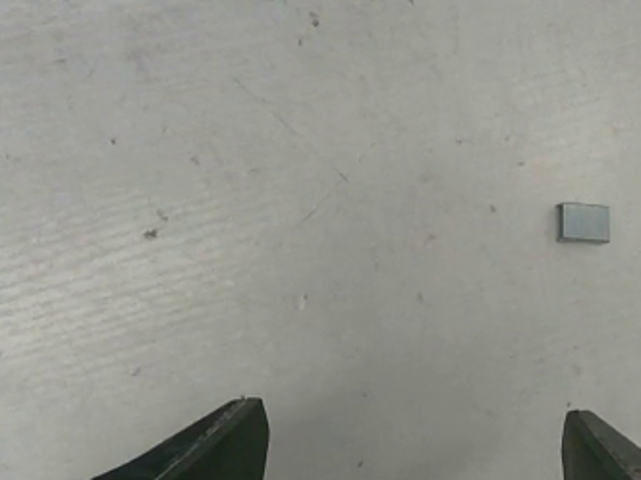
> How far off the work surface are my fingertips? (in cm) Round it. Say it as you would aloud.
nine centimetres
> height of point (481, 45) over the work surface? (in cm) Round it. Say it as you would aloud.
zero centimetres
